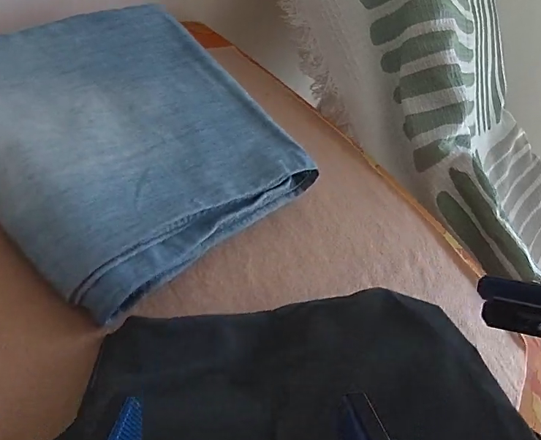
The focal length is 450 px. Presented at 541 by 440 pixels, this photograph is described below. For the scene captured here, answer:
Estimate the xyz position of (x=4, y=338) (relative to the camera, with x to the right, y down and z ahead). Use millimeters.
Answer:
(-138, 58, 197)

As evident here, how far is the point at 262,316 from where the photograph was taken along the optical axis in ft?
0.87

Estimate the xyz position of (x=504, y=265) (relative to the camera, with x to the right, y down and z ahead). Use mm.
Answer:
(309, 50, 531)

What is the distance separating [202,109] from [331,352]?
0.723ft

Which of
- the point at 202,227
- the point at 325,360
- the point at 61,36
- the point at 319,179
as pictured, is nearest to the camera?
the point at 325,360

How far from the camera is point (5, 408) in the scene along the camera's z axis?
6.85 inches

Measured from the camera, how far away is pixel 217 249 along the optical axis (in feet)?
1.02

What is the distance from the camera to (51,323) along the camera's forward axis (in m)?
0.22

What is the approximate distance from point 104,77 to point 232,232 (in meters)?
0.17

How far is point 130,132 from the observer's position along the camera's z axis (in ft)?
1.01

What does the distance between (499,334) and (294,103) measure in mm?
353

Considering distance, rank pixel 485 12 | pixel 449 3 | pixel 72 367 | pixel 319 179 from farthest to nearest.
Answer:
pixel 485 12, pixel 449 3, pixel 319 179, pixel 72 367

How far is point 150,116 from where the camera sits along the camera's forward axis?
1.072 ft

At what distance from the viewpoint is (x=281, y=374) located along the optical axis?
0.23m

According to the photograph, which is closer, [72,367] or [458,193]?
[72,367]

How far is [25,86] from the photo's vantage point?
0.29m

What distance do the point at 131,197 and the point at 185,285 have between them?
2.59 inches

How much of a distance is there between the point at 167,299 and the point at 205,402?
0.262 ft

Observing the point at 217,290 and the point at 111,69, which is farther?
the point at 111,69

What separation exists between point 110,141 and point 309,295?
0.592 ft

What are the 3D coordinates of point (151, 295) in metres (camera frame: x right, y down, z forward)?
(-0.072, 0.045, 0.260)

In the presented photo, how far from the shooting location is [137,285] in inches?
9.07

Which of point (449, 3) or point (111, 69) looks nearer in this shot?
point (111, 69)
